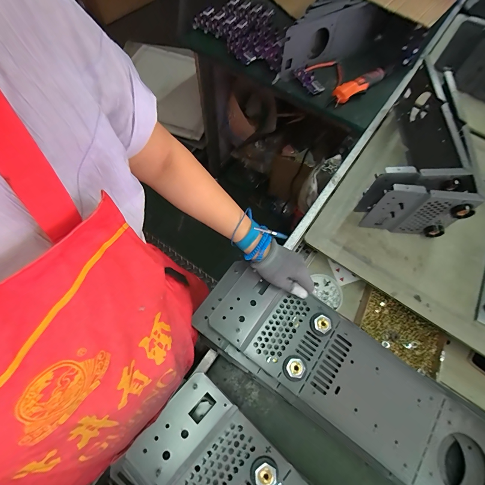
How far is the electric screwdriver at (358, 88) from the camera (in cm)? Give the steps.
Edges: (334, 98), (383, 69)
Physical span across the view ≈ 17.9 cm
Span in pixels = √((383 − 334)² + (98 − 69)²) = 57 px
Focal length ≈ 280 px
Distance = focal length × physical span ÷ span in pixels = 280 × 17.9 ÷ 57 = 87.9 cm
